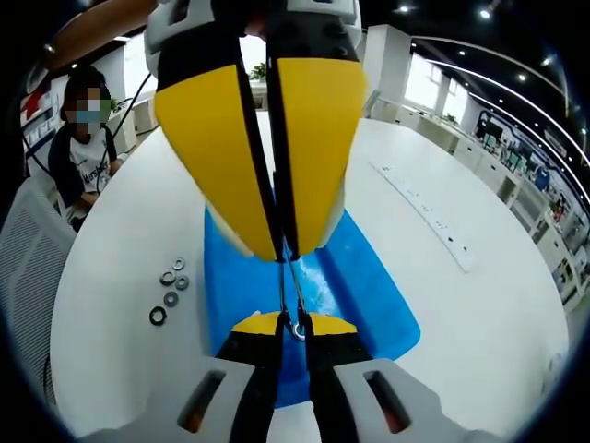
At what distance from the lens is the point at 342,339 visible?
0.076 m

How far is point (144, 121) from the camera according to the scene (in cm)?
265.2

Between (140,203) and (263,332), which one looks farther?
(140,203)

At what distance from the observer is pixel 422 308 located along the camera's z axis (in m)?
0.157

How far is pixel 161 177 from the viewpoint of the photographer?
11.09 inches

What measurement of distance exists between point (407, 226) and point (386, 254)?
0.073 m

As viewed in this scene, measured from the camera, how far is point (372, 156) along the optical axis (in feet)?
1.341

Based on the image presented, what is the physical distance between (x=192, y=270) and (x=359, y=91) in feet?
0.630

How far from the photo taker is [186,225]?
0.684 feet

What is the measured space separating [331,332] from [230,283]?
11.0 centimetres

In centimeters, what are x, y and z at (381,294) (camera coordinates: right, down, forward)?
(6.1, 5.0, 12.6)

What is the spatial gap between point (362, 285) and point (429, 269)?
0.385 ft

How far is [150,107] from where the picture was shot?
255.9 cm

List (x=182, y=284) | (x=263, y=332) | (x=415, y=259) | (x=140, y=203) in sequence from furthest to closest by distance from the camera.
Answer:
(x=140, y=203) → (x=415, y=259) → (x=182, y=284) → (x=263, y=332)

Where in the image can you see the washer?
(296, 327)

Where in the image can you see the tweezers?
(287, 288)

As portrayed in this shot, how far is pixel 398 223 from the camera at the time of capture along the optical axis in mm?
247

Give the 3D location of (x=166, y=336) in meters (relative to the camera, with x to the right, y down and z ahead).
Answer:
(-0.110, 0.093, 0.118)

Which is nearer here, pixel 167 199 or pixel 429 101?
pixel 167 199
